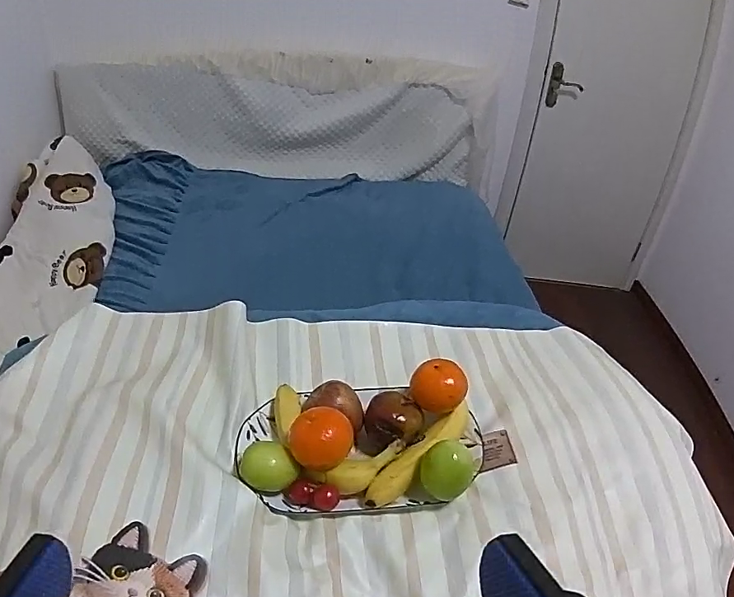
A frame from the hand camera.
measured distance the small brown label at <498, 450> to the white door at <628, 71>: 1908 millimeters
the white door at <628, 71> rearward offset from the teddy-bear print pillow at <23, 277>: 689 millimeters
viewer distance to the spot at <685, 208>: 2003 millimeters
